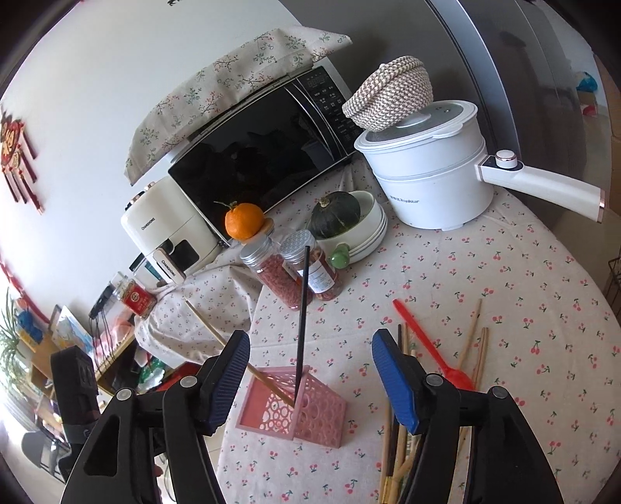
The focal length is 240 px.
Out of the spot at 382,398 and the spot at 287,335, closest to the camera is the spot at 382,398.
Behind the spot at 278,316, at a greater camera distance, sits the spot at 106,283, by 0.35 meters.
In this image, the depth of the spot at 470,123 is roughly 0.23 meters.
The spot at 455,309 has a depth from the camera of 0.27 meters.
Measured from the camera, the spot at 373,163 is 0.36 meters away.
